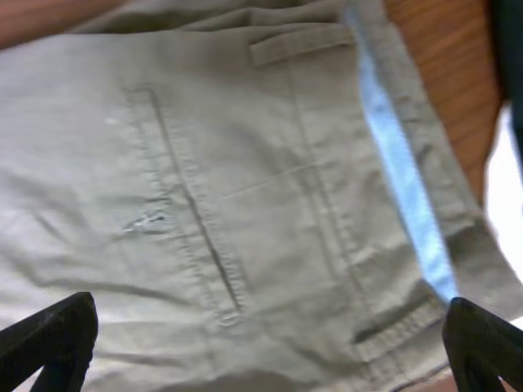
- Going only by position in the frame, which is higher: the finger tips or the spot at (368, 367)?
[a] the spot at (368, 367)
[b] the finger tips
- [b]
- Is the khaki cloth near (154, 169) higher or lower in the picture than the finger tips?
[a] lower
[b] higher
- [b]
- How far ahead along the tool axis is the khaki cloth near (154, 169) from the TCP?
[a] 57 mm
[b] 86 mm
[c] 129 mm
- [c]
